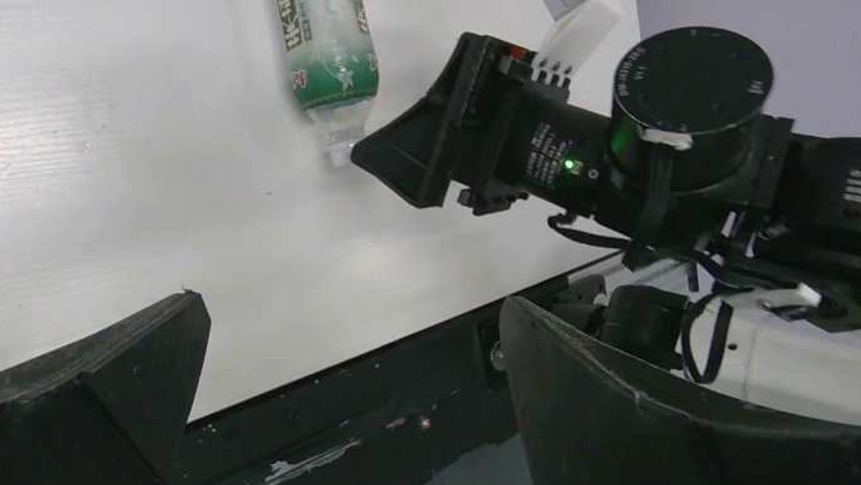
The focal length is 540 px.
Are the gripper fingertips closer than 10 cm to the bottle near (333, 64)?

no

